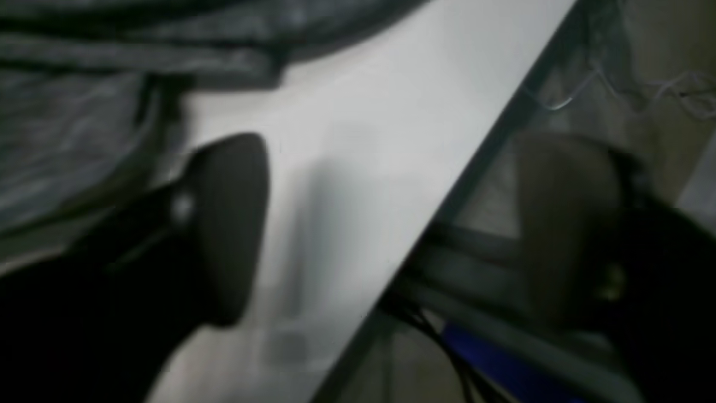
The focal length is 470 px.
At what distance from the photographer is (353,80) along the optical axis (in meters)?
0.154

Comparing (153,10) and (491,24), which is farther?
(491,24)

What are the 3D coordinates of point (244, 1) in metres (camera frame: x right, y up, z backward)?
(-0.032, 0.057, -0.135)

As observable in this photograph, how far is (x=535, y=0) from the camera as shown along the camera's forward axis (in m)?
0.181

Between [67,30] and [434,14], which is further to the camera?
[434,14]

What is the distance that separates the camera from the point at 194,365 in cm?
13.5

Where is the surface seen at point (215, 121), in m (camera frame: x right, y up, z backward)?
(-0.041, 0.023, -0.139)

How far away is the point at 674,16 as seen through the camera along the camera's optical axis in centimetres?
118.7

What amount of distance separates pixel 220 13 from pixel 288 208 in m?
0.059

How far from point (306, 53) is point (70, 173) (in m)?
0.073

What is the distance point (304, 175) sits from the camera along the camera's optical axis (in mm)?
147

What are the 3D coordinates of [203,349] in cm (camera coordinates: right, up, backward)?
(-4.3, -4.2, -13.6)

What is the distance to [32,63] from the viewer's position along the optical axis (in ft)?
0.369

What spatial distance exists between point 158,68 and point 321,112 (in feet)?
0.157

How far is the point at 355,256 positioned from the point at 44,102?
0.092 m

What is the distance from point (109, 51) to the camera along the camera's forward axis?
0.117 meters

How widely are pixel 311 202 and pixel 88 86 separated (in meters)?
0.065

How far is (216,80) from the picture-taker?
139mm

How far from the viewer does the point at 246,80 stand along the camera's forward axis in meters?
0.141

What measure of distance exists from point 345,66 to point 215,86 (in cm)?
4.1
